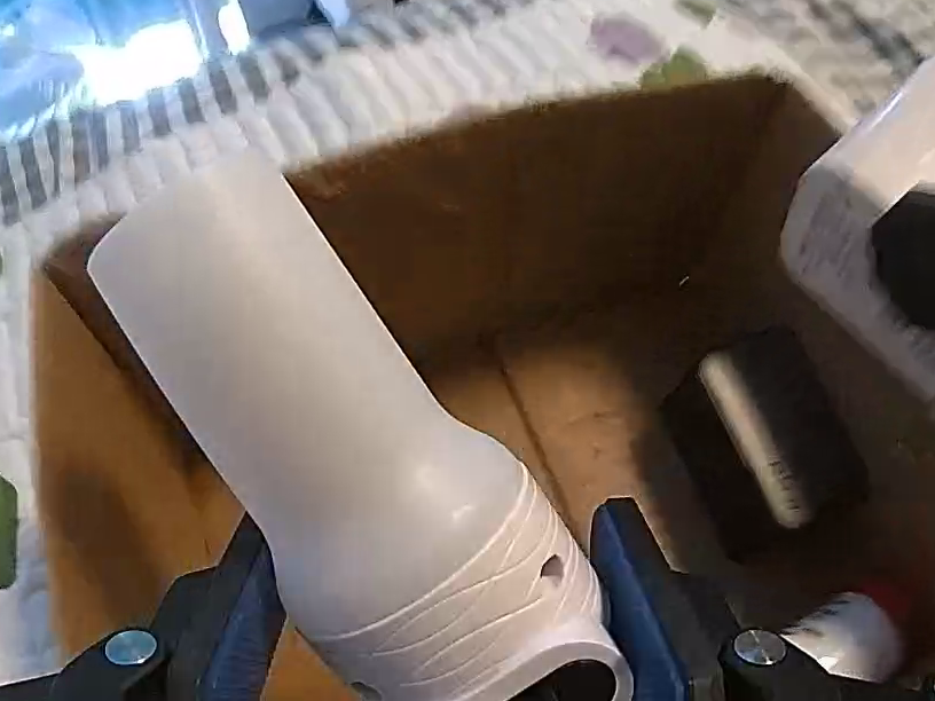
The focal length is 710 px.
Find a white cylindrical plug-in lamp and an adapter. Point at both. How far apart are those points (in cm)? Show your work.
White cylindrical plug-in lamp: at (342, 422), depth: about 8.6 cm
Adapter: at (932, 134), depth: about 7.8 cm
Difference across the image: about 8.9 cm
Depth difference = 8.6 - 7.8 = 0.8 cm
Distance = sqrt(difference across the image^2 + depth difference^2) = sqrt(8.9^2 + 0.8^2) = 8.9 cm
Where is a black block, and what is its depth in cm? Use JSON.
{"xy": [768, 444], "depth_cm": 20.0}
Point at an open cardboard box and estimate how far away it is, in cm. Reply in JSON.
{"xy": [101, 444], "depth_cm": 15.3}
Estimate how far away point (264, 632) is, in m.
0.090
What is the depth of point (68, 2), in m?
1.507
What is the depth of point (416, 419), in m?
0.092
